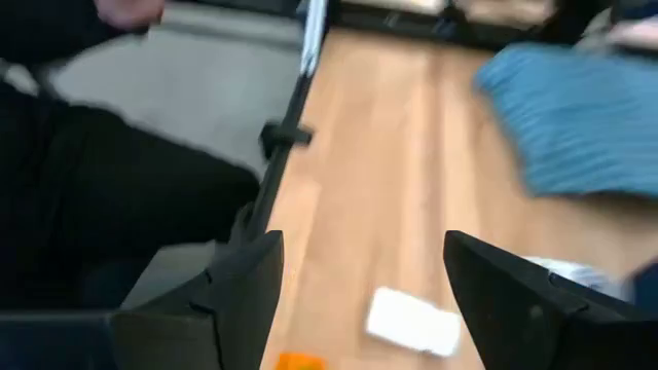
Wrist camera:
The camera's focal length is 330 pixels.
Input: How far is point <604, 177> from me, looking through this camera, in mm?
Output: I'd say 355 millimeters.
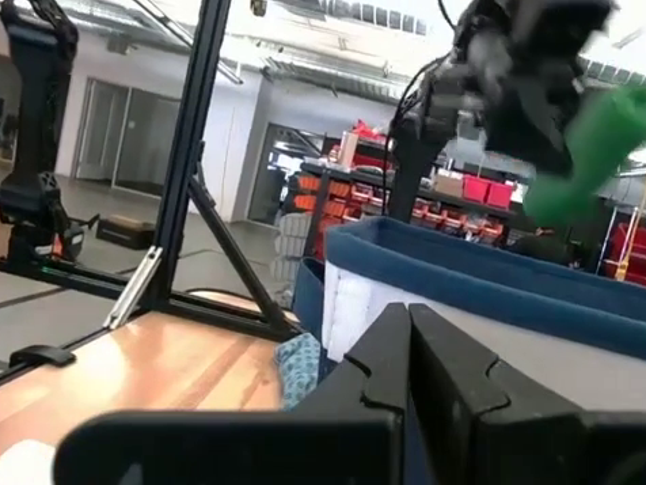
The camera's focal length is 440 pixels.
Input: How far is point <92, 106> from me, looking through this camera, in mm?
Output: I'd say 5135 millimeters.
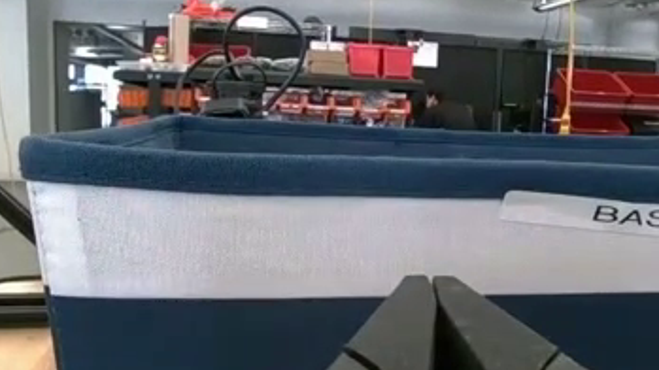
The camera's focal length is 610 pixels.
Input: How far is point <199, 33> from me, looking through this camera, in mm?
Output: I'd say 2830 millimeters.
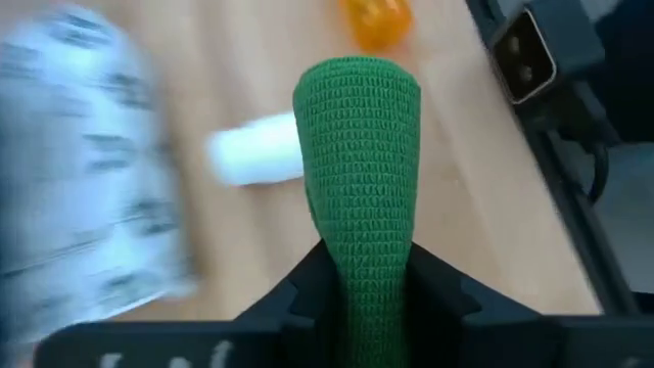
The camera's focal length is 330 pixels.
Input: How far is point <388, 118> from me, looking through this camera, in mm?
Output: I'd say 83 millimeters.
